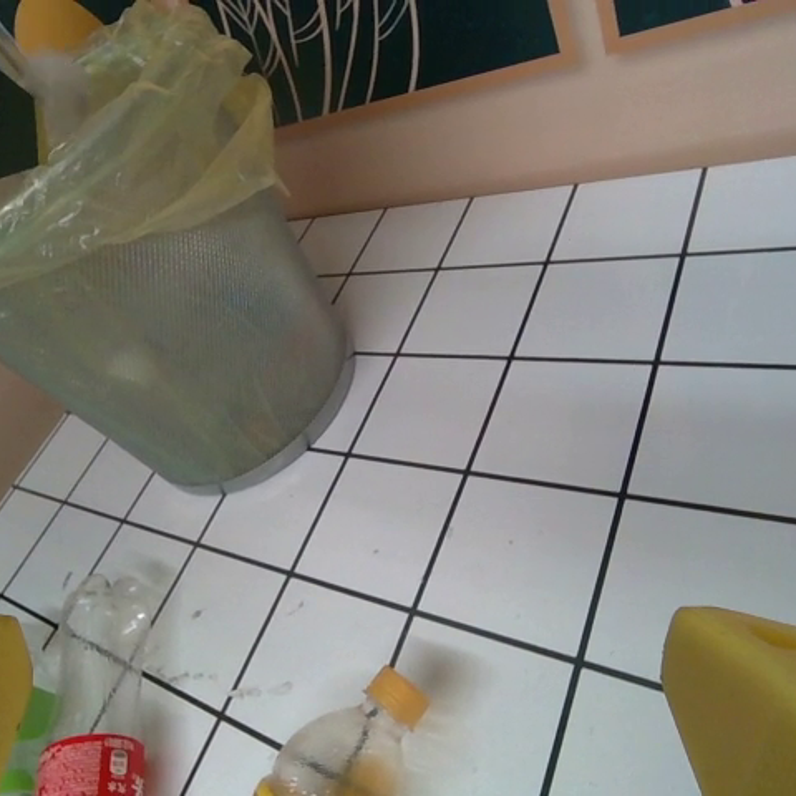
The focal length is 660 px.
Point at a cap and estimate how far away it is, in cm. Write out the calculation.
Location: (390, 689)
Endpoints: (375, 677), (422, 716)
Apparent size = √((422 - 375)² + (716 - 677)²) = 61 px
Physical size ≈ 2.9 cm
Distance = focal length · physical size / apparent size = 660 · 2.9 / 61 = 31.4 cm
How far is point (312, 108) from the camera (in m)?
0.64
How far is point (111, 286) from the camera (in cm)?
37.8
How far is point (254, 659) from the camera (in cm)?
42.8
